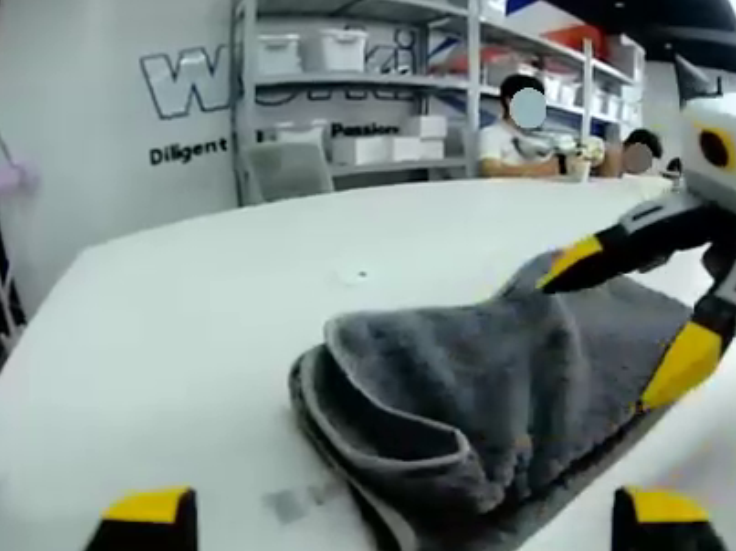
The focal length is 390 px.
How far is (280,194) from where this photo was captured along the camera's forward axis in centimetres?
159.0

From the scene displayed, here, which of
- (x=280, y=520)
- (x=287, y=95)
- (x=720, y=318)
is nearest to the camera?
(x=720, y=318)

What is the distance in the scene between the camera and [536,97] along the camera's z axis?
1.57m

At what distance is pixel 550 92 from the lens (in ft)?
9.63

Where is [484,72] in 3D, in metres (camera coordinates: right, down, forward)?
(0.966, -1.853, 2.990)

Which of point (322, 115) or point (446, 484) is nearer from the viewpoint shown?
point (446, 484)

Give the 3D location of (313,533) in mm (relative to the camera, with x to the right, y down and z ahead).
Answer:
(-33, 130, 163)

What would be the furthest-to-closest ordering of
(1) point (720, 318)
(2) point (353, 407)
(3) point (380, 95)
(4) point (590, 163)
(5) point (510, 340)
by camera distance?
(3) point (380, 95)
(4) point (590, 163)
(5) point (510, 340)
(2) point (353, 407)
(1) point (720, 318)

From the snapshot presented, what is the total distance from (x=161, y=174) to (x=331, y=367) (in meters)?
2.38

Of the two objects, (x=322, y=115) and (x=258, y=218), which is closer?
(x=258, y=218)

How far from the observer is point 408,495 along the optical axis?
0.494ft

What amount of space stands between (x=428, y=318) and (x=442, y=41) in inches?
130.66

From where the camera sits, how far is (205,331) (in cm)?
36.7

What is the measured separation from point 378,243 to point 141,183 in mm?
2124

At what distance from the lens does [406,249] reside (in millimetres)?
552

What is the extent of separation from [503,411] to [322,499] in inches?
4.40

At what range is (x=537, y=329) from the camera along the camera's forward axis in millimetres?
247

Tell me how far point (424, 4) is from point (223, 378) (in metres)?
2.58

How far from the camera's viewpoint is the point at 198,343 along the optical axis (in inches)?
13.57

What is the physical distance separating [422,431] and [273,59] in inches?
84.47

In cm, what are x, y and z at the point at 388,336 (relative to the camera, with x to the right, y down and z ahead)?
(1.3, 4.0, 25.3)

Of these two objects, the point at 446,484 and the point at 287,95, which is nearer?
the point at 446,484

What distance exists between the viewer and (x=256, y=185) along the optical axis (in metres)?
1.62
